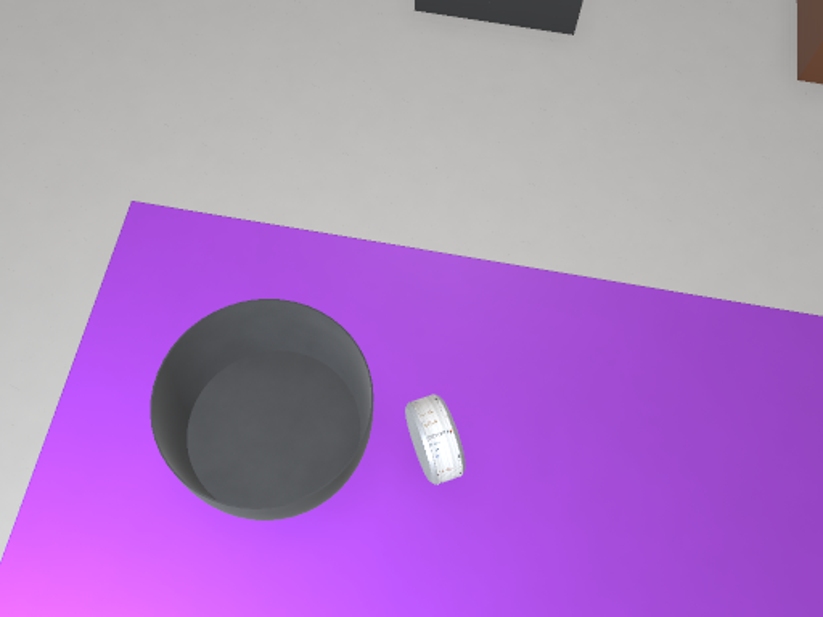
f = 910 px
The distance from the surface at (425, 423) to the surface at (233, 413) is 22 centimetres.
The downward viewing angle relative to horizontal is 65°.
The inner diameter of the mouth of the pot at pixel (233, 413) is 20 centimetres.
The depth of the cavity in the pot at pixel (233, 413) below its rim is 10 centimetres.
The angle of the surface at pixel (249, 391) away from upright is 90°.
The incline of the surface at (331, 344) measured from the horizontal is 83°.
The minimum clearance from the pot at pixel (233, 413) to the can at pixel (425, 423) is 3 centimetres.
